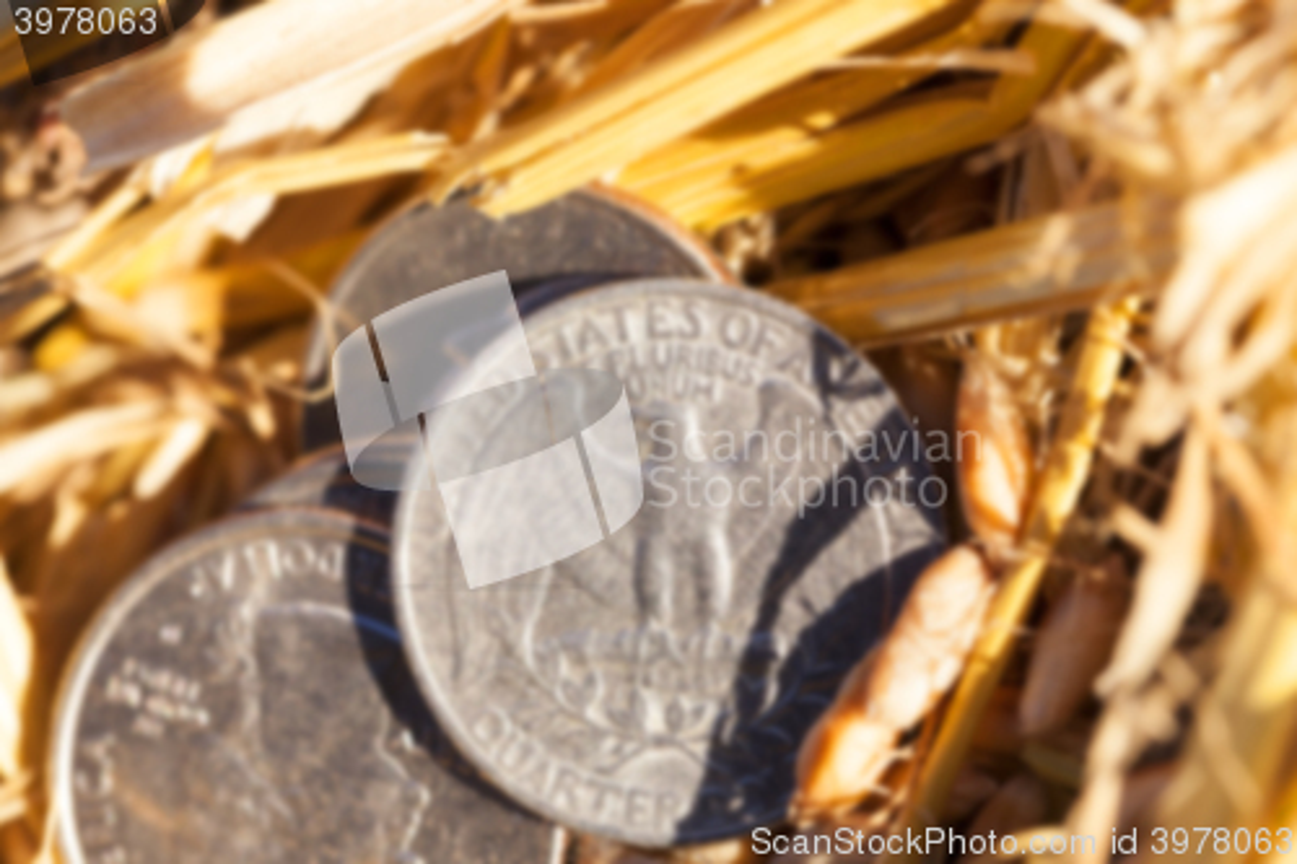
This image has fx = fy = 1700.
I'm trying to figure out if pixel (579,585) or pixel (1264,175) is closer to the camera. Which? Tell me briefly.

Pixel (1264,175) is closer.

what depth is the silver coin at (686,577) at
Tell me briefly.

That's 73 mm.

Estimate the real-world distance between pixel (169,177) and the silver coin at (686,577). Tell me briefly.

29 mm or so.

